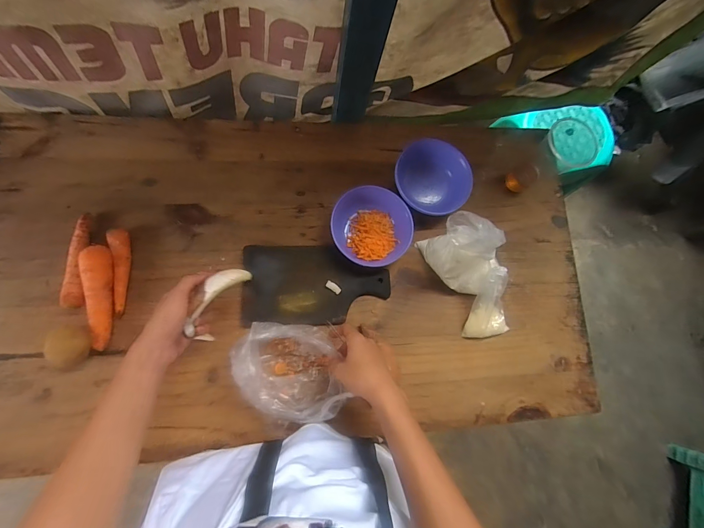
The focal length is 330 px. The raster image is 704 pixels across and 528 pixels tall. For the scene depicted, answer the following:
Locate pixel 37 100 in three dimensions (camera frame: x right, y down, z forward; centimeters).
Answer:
(-57.8, -30.1, 61.3)

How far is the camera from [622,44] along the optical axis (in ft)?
2.707

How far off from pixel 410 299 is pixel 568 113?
113.2 centimetres

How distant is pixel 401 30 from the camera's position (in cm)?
56.8

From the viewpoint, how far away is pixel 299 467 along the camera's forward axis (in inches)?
16.29

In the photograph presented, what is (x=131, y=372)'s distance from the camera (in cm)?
38.3

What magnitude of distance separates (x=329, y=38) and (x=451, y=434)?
5.331ft

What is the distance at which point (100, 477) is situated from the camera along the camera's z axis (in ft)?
1.059

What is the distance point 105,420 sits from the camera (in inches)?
13.68

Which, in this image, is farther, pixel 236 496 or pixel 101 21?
pixel 101 21

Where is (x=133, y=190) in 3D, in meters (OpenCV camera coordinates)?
(-0.405, -0.137, 0.616)

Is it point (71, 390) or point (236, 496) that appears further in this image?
point (71, 390)

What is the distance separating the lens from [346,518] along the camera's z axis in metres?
0.349

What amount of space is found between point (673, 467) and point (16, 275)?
113.55 inches

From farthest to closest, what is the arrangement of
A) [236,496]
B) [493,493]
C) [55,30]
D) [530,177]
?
1. [493,493]
2. [530,177]
3. [55,30]
4. [236,496]

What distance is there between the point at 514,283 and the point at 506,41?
50.3cm

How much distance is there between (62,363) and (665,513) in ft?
9.355

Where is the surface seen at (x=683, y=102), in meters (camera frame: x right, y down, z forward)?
(1.685, -0.824, 1.695)

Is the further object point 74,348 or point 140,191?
point 140,191

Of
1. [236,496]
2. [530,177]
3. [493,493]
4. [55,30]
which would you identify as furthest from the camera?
[493,493]

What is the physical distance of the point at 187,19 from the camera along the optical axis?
0.502 metres

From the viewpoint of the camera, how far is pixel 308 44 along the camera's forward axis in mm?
578

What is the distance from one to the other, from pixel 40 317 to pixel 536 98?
1.268m
